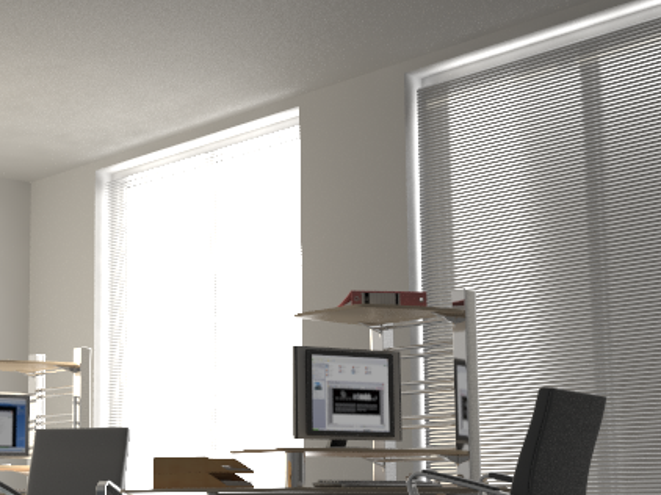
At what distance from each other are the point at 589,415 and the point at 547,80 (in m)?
2.47

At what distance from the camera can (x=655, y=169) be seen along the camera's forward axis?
640 centimetres

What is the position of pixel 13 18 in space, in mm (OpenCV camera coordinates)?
(-1521, -1101, 6626)

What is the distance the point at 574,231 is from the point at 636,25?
3.19 feet

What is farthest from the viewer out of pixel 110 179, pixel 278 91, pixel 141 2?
pixel 110 179

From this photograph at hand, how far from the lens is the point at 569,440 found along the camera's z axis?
4.73m

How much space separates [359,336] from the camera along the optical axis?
7.46 meters

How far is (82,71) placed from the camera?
7.46m

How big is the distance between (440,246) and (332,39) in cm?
119

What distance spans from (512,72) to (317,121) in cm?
131

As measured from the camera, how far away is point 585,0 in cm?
666

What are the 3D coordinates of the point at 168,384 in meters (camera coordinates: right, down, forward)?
(-1.02, 0.86, 8.66)

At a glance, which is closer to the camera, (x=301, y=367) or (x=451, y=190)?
(x=301, y=367)

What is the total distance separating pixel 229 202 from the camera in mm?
8637

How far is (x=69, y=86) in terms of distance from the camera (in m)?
7.73

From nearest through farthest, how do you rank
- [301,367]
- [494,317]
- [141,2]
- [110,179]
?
[301,367] → [141,2] → [494,317] → [110,179]

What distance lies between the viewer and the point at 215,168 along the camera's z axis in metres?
8.77

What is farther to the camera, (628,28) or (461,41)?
(461,41)

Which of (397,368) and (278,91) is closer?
(397,368)

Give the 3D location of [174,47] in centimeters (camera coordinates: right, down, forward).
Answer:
(-80, -102, 713)

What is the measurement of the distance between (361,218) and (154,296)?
76.6 inches

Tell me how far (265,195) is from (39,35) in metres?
1.86

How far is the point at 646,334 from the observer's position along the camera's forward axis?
6.31m
